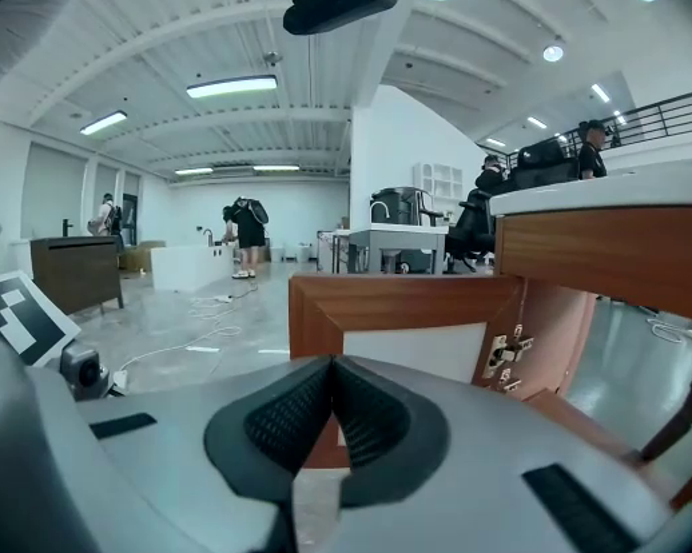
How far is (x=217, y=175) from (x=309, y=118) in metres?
4.005

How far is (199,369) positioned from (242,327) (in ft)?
1.984

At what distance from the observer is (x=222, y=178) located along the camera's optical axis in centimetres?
501.9

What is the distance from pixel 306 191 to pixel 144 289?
4.621 metres

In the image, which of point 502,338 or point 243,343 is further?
point 243,343

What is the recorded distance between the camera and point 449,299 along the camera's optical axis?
206 mm

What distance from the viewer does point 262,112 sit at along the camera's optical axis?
2614 mm

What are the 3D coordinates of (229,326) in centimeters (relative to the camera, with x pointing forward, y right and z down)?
(157.0, -99.2, 44.9)

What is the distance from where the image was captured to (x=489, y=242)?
3.420 feet

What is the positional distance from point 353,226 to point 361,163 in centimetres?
93.4

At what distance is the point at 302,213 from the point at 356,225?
3.275 meters

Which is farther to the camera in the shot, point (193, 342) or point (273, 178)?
point (273, 178)

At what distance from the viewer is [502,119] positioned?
4.904 metres

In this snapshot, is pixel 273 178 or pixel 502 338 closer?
pixel 502 338

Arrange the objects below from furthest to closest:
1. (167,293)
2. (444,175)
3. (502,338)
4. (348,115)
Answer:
1. (444,175)
2. (348,115)
3. (167,293)
4. (502,338)

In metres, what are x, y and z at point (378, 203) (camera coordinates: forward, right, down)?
(2.220, 0.385, -0.832)

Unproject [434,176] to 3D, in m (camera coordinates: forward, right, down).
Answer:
(3.452, 1.736, -1.872)

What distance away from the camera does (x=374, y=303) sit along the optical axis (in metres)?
0.196

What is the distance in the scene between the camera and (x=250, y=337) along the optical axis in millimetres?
1447

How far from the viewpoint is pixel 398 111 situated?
3.164 m

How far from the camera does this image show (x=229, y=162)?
182.12 inches

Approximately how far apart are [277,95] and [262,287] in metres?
3.013

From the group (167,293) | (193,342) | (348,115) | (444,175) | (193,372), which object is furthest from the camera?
(444,175)
